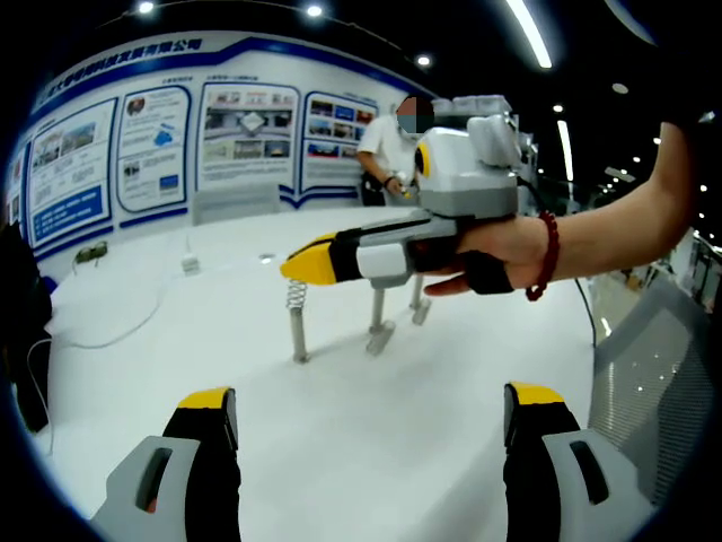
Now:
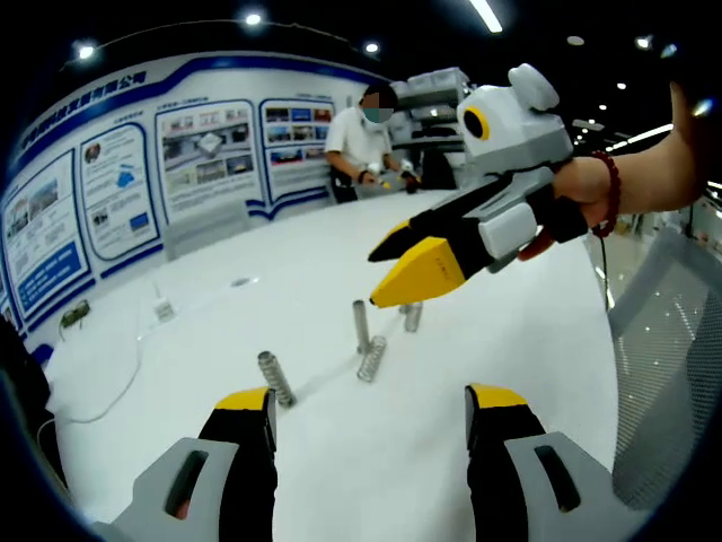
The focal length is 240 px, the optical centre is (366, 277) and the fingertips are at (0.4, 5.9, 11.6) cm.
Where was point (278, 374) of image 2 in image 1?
[301, 328]
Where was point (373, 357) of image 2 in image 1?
[383, 336]
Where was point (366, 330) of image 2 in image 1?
[380, 314]
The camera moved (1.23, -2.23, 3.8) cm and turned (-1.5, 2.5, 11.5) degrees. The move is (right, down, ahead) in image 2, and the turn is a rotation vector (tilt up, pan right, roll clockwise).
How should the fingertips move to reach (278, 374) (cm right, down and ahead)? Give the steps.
Same point in image 1: (301, 328)
Lens distortion: too large to triangulate
Estimated depth ≈ 16.6 cm
Right of the camera ≈ -6.8 cm
Down from the camera ≈ 7.5 cm
Offset = (right, down, depth) − fingertips = (-6.8, 7.5, 16.6) − (0.4, 5.9, 11.6) = (-7.2, 1.6, 5.0) cm
If I closed now, would that point be between the fingertips? no
